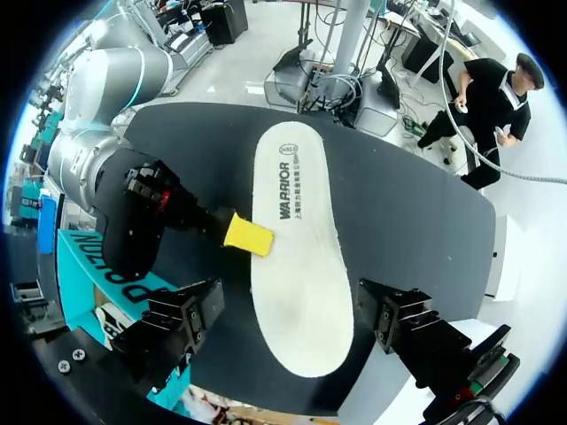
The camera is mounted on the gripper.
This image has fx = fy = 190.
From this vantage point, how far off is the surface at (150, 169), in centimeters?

10.5 cm

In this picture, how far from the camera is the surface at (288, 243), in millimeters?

152 mm

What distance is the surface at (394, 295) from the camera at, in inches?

2.9 in

